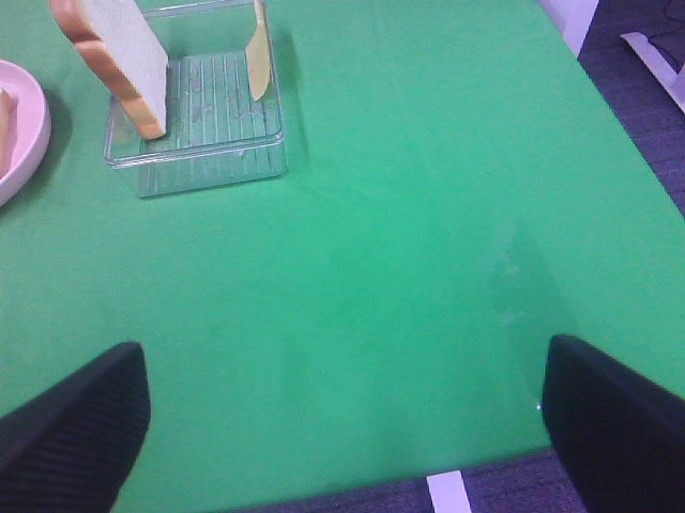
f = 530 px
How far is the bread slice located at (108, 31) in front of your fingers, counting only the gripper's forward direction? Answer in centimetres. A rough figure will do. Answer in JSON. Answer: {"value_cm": 32}
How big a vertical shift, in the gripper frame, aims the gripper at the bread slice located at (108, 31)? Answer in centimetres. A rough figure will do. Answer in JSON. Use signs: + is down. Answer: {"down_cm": -7}
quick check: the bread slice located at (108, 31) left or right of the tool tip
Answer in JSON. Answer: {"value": "left"}
